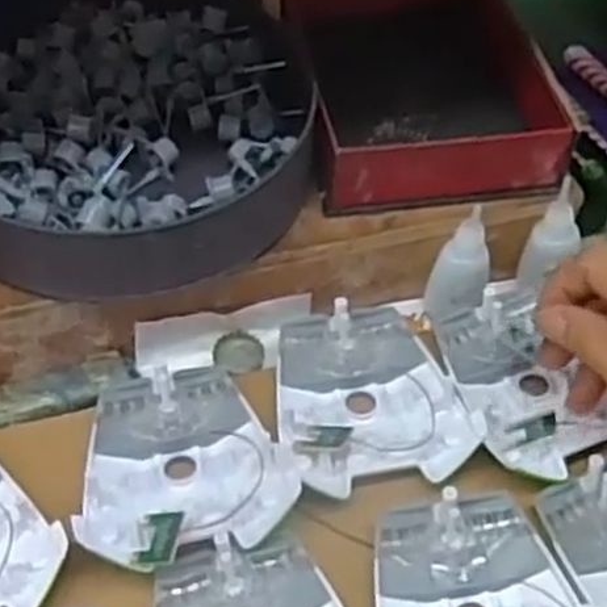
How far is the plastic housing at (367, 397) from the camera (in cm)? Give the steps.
Edge pixels: (277, 429), (482, 430)
Actual size ≈ 10.6 cm
Apparent size = sqrt((482 - 277)^2 + (430 - 429)^2) = 205 px
Focal length ≈ 960 px
Depth = focal length * actual size / apparent size = 960 * 10.6 / 205 = 49.6 cm
